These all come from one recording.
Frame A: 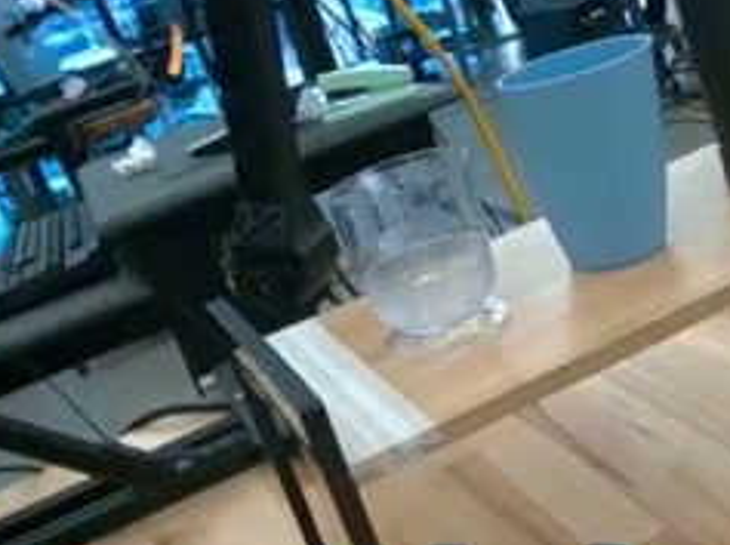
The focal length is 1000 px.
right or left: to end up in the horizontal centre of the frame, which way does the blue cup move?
Left

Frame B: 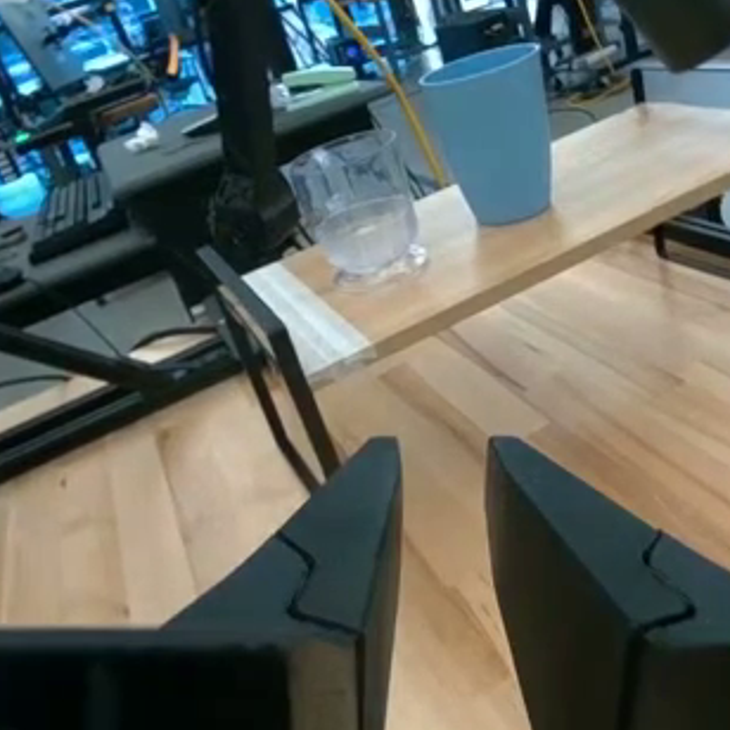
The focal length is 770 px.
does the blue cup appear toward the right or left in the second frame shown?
Right

